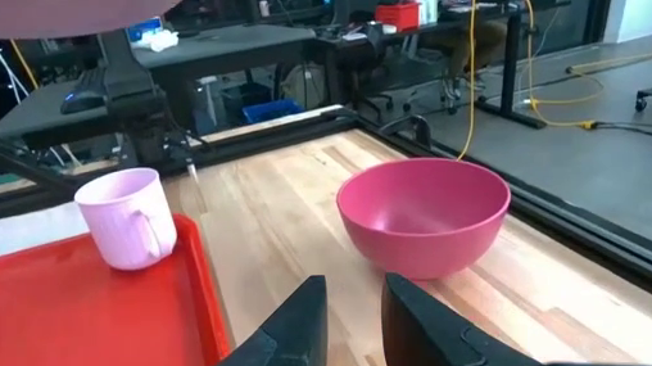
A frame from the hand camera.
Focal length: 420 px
is the pink cup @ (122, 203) left or right of the dark pink bowl @ (422, 206) in this picture? left
Is the width of the pink cup under 2 inches? Yes or no? no
